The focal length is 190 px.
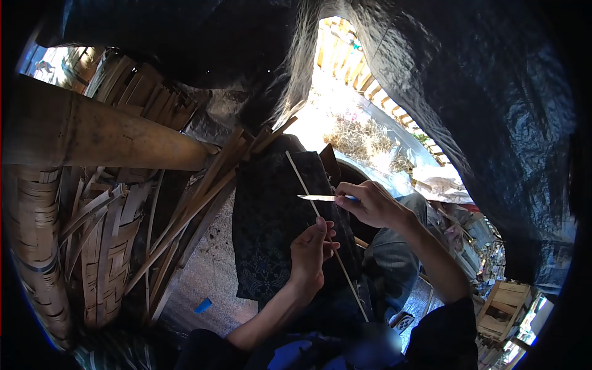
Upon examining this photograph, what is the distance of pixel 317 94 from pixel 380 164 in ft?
1.88

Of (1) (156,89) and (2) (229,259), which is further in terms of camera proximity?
(2) (229,259)

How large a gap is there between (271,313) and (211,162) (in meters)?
0.37

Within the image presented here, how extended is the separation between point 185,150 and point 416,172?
1176 millimetres

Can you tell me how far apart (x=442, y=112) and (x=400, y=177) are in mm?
728

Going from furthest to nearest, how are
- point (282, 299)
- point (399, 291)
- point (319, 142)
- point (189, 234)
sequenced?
point (319, 142), point (189, 234), point (399, 291), point (282, 299)

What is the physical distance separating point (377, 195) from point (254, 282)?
291 mm

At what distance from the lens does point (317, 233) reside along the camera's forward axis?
0.31 m

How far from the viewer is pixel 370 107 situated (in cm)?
102.7

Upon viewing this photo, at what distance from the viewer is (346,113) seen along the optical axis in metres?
1.04

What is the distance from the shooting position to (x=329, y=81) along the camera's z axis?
1.10 meters

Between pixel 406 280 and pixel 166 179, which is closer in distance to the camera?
pixel 406 280

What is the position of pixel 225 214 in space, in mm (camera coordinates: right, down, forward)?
(-185, 103, 491)

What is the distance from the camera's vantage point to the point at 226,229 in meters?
0.49

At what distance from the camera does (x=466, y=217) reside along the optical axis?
1007 millimetres

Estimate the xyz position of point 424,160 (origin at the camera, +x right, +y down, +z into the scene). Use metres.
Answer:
(0.885, -0.112, 1.036)

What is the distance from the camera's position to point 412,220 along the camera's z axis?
28.0 centimetres

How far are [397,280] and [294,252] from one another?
0.902ft

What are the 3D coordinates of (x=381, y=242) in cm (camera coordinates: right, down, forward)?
(24.7, 17.9, 46.1)

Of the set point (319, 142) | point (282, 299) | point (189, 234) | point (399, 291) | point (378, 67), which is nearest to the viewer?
point (282, 299)

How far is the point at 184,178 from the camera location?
0.55 m

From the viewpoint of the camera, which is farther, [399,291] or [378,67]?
[378,67]

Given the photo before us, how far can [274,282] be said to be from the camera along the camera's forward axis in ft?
1.08
